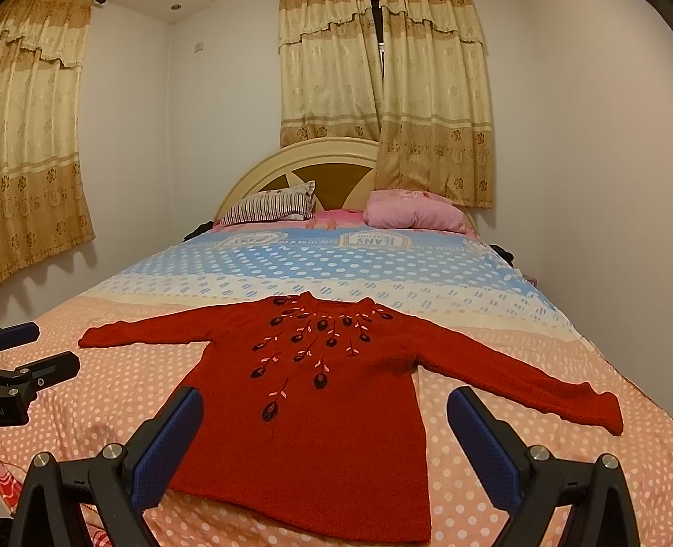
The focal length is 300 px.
How far into the scene is point column 358, row 501, counting from the camera? Give it in inches. 8.8
What's the z-distance of point column 164, row 145 from the camera? Give it in inches. 83.3
Camera distance of point column 513, row 198? Give it in inches. 72.2
